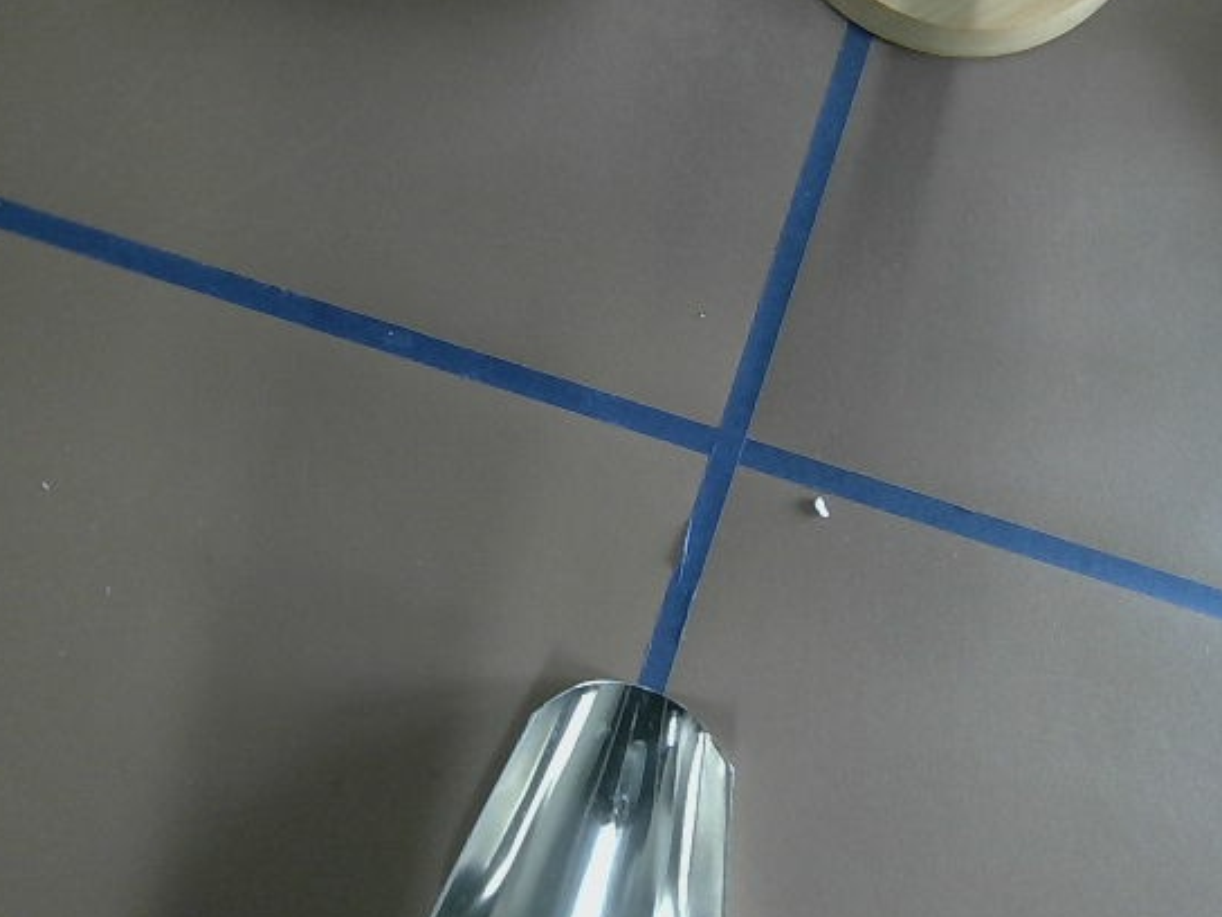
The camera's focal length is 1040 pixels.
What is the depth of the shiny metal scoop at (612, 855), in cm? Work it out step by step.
Real size ≈ 8.6 cm
Edges: (467, 847), (725, 862)
Apparent size = sqrt((725 - 467)^2 + (862 - 847)^2) = 258 px
Depth = focal length * real size / apparent size = 1040 * 8.6 / 258 = 34.7 cm
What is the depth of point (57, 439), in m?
0.35
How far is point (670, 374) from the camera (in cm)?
36.4
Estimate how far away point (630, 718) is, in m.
0.35
